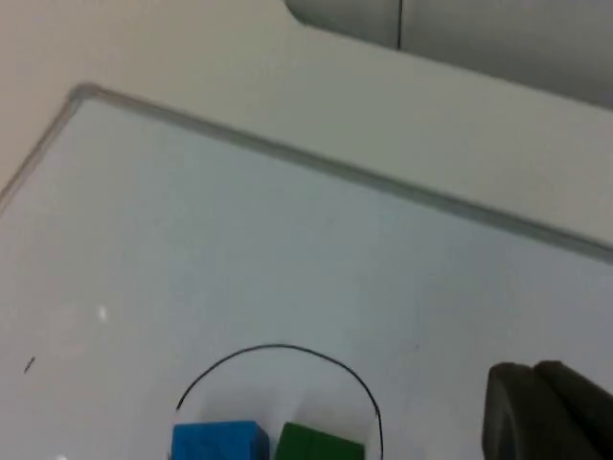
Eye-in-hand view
1. Distance of the circle at (278, 347) from the lens? Report lengths in m. Reply in plain English.
Its depth is about 0.420 m.
2. I'd like to know the distance between the circle at (278, 347) and point (563, 423). Report lengths in m. Reply in plain English.
Roughly 0.337 m.
3. Estimate the camera's range to point (89, 286). Report lengths in m. Reply in plain English.
Approximately 0.461 m.
